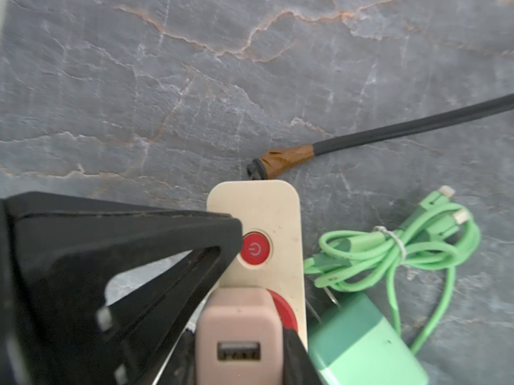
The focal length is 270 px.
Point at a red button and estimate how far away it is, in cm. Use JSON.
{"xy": [255, 252], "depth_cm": 12.7}
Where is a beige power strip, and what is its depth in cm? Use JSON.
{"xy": [263, 203], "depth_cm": 13.0}
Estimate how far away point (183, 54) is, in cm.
16.0
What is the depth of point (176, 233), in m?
0.088
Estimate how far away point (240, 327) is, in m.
0.077
